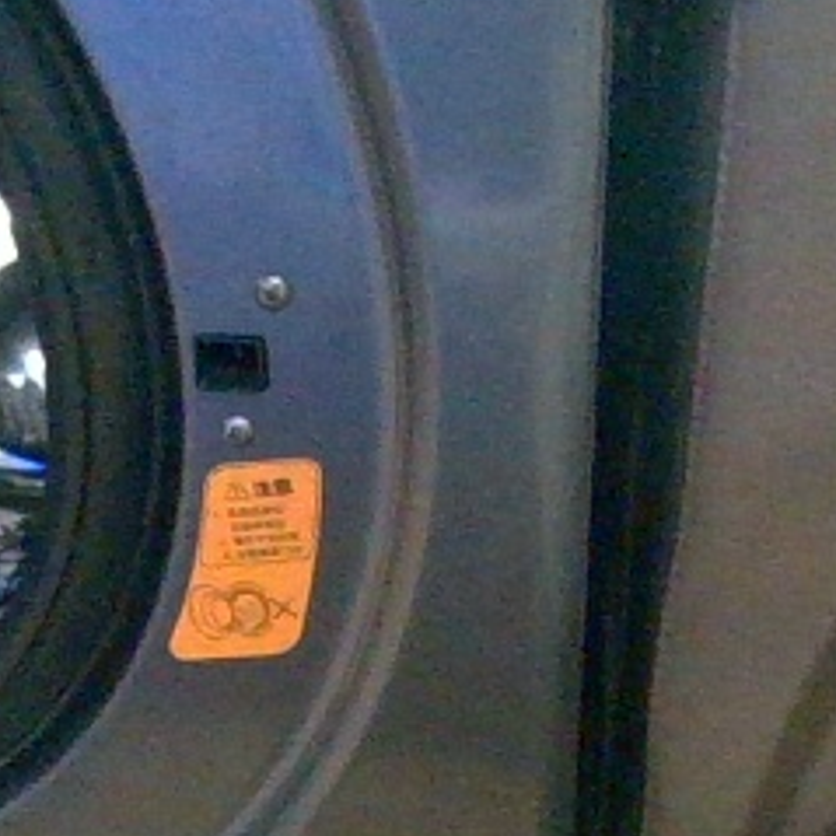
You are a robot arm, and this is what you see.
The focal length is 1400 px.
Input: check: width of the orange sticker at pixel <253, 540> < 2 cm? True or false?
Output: False
